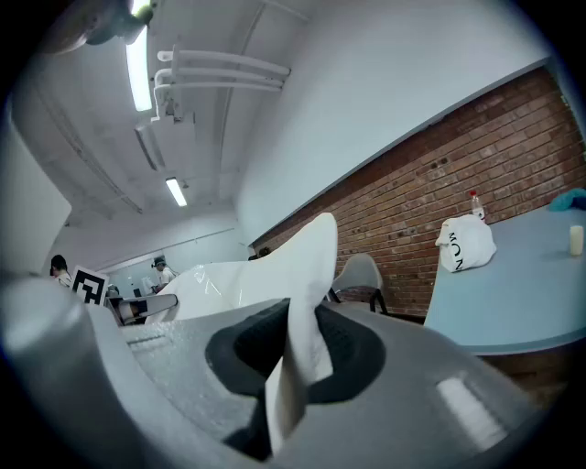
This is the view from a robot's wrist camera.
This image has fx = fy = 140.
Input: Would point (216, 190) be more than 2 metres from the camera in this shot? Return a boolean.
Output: True
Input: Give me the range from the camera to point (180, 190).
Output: 2.68 metres.
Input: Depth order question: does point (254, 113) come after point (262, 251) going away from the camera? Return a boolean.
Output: False
